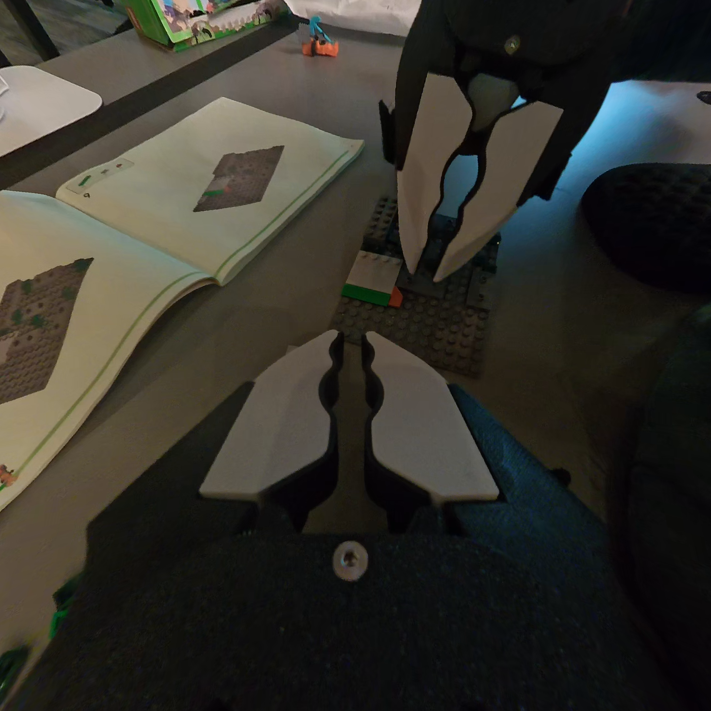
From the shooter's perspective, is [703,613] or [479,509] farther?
[703,613]

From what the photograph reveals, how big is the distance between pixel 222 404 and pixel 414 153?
154 millimetres

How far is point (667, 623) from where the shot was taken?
0.396ft

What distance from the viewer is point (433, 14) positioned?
13.3 centimetres

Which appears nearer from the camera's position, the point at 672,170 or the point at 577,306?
the point at 577,306

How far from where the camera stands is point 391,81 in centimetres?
34.8

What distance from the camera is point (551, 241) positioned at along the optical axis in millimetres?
232

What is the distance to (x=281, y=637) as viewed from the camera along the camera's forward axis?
0.04 metres

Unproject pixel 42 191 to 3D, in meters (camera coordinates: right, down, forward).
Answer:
(-0.264, -0.138, 0.251)

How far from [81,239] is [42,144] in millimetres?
188

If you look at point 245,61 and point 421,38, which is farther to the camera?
point 245,61

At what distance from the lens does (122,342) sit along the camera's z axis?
169 millimetres

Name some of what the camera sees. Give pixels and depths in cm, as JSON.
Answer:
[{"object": "darker grey plates", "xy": [424, 283], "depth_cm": 20.5}, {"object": "green strip", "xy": [366, 294], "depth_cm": 19.8}, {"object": "grey baseplate", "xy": [419, 338], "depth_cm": 18.9}, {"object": "open instruction booklet", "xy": [173, 215], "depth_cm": 23.4}, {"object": "table", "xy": [538, 384], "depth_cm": 17.8}, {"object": "pale grey plate", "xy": [379, 271], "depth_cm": 20.9}]

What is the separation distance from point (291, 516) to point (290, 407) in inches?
1.09

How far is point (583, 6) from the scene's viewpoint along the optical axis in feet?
0.39

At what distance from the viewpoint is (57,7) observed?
7.465 ft

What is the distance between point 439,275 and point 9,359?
0.844 ft

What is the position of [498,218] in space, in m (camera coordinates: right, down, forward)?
(0.076, -0.073, 0.158)
